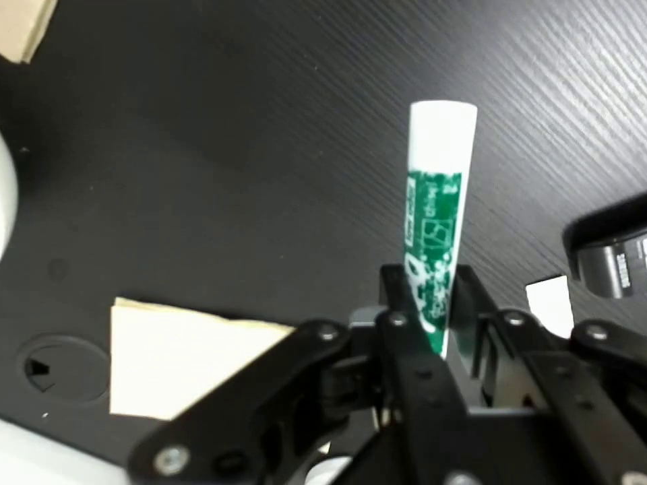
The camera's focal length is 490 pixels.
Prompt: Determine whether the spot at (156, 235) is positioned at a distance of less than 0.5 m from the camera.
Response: Yes

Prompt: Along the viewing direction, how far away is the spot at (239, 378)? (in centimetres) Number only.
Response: 10.4

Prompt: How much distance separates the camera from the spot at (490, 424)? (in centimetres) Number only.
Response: 8.9

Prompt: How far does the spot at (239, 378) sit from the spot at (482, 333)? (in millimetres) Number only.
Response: 64

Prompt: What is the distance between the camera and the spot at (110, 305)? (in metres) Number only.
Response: 0.318

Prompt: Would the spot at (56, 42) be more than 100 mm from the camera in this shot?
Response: Yes

